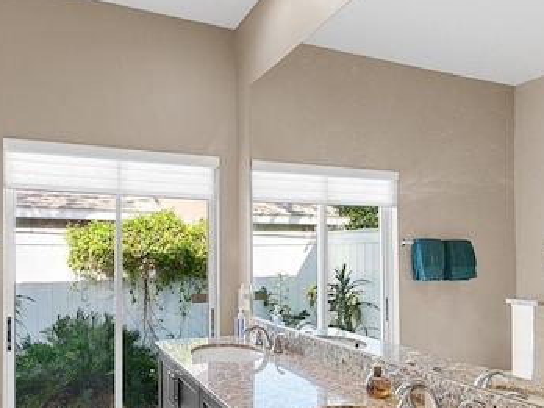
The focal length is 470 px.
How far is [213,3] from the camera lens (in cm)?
296

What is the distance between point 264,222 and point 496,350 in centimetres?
152

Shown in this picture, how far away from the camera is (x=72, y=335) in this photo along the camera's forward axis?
269 cm

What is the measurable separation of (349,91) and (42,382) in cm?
232

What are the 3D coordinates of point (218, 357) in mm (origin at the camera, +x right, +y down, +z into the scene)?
(-313, 882, 2594)

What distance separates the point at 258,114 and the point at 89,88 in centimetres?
102

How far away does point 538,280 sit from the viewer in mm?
1361

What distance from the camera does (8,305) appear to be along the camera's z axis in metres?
2.51

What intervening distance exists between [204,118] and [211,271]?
101 centimetres

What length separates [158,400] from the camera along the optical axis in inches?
110

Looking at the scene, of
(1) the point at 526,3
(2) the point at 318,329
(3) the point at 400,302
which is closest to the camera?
(1) the point at 526,3

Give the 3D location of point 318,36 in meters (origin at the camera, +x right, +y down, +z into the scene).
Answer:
(0.21, -0.78, 2.32)

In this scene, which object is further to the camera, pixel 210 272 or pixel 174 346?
pixel 210 272

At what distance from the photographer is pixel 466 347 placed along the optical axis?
1.54 m

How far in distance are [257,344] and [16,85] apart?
2.01 metres

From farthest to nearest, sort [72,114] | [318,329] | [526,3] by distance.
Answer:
[72,114] → [318,329] → [526,3]

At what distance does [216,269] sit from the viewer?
3.07 meters

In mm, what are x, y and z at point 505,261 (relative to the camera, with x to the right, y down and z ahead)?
(700, 181, 1455)

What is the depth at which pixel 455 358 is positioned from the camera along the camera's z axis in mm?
1576

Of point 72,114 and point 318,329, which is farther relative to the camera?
point 72,114

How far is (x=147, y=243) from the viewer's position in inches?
116

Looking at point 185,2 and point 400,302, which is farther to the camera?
point 185,2

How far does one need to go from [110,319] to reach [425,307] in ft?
6.33
